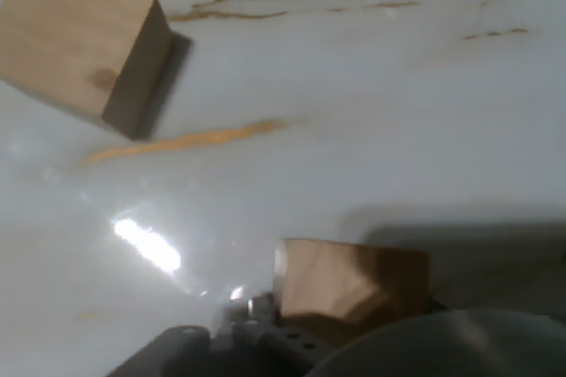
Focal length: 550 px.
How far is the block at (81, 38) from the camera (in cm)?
20.3
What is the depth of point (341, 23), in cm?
24.3
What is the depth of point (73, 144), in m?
0.24
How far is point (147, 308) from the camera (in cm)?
23.0
